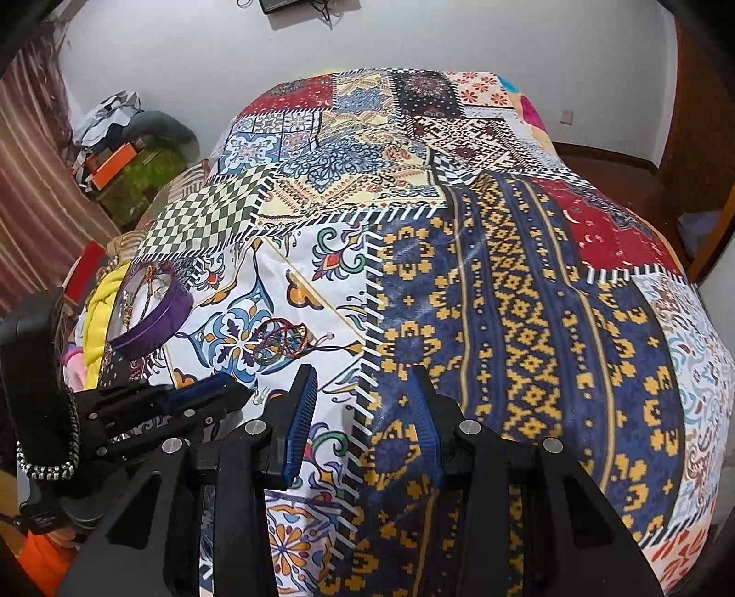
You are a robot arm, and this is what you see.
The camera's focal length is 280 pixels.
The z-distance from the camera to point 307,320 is 20.2 cm.
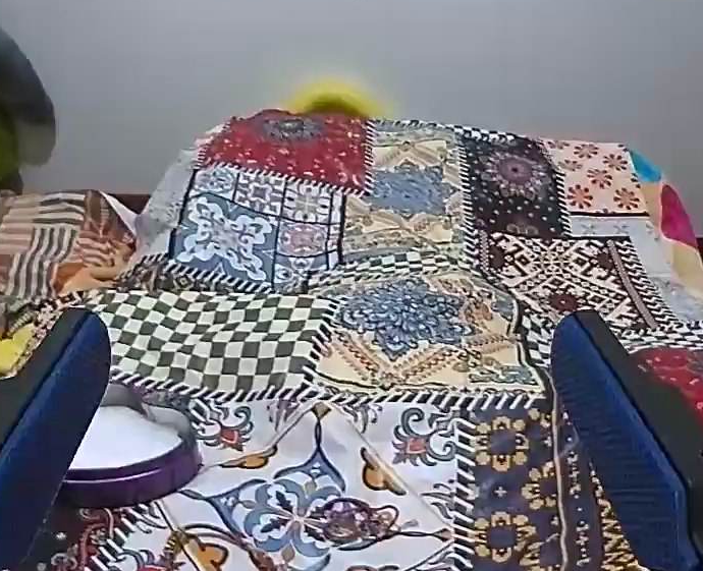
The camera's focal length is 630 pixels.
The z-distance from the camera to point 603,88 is 151.9 cm.
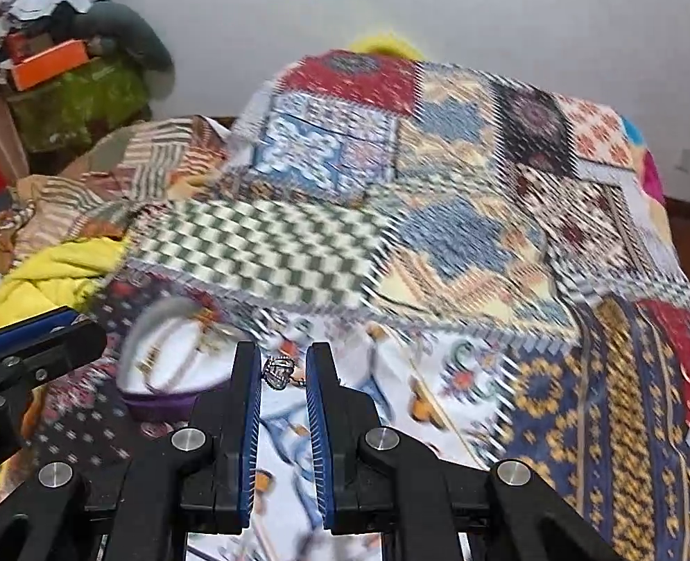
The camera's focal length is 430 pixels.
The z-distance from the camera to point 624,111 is 123.9 cm.
